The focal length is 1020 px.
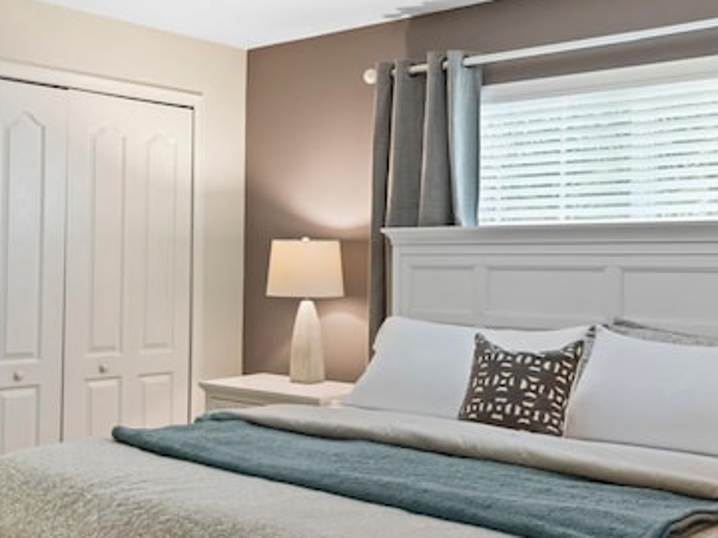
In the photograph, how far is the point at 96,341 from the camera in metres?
4.51

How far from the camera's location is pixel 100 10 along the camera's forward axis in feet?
14.5

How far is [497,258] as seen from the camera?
4023mm

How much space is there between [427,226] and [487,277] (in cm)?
35

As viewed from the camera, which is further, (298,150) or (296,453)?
(298,150)

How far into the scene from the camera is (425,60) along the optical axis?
440 cm

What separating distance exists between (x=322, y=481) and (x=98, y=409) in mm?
2381

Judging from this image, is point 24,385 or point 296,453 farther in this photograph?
point 24,385

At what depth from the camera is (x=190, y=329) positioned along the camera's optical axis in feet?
16.2

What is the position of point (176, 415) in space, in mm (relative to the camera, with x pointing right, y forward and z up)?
(-884, 4871, -710)

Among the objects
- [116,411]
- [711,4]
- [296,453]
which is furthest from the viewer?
[116,411]

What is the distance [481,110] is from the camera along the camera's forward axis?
4328mm

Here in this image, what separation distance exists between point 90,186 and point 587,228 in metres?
2.16

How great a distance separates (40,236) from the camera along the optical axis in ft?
14.0

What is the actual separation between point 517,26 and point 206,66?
63.2 inches

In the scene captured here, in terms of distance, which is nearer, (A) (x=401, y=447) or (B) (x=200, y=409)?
(A) (x=401, y=447)

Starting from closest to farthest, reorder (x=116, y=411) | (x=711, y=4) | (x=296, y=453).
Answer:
(x=296, y=453) → (x=711, y=4) → (x=116, y=411)

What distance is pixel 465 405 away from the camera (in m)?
3.40

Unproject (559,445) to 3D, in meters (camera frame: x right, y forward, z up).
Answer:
(0.54, 2.77, -0.47)

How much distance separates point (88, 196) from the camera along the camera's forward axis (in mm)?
4459

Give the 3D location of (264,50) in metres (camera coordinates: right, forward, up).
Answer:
(-0.48, 5.11, 1.10)

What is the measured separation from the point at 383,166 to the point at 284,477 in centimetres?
220

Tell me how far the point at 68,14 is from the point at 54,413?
68.5 inches
